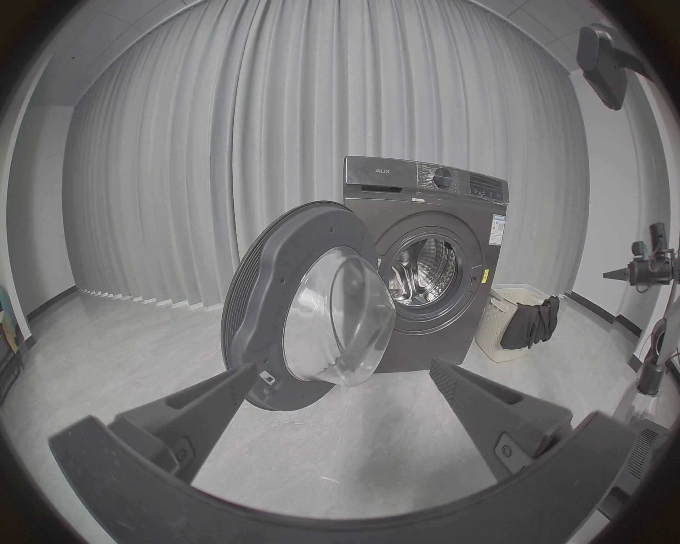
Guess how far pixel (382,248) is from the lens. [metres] Approximately 0.573 metres.
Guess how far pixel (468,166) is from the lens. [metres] Approximately 0.924 metres.
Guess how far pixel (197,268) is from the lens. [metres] Approximately 1.092 metres.
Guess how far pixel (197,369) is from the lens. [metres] Approximately 0.693 metres.
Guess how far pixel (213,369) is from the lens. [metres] Approximately 0.711 metres.
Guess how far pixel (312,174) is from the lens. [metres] Approximately 0.988 metres.
